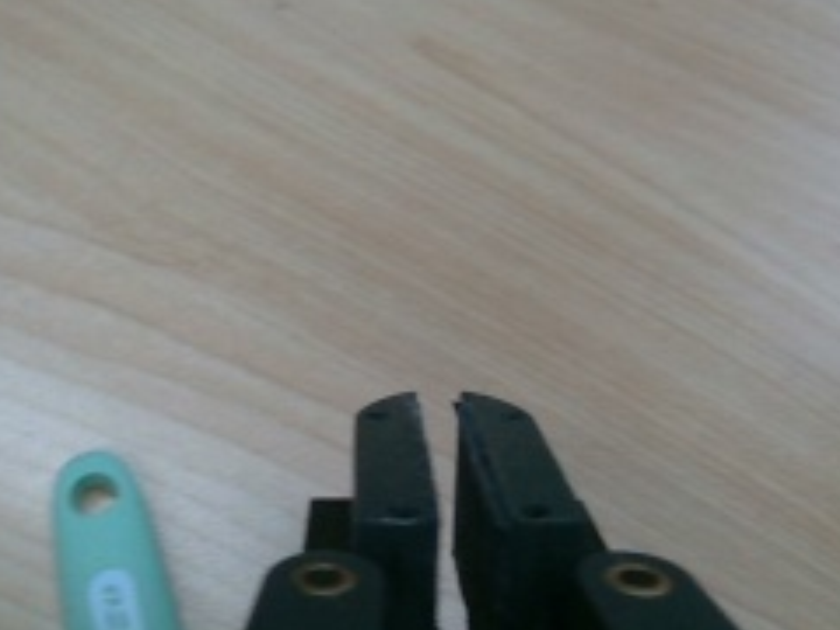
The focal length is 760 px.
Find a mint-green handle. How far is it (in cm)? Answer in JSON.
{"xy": [120, 607], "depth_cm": 12.2}
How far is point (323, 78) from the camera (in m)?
0.182
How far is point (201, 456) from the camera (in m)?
0.140
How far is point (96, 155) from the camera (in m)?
0.164
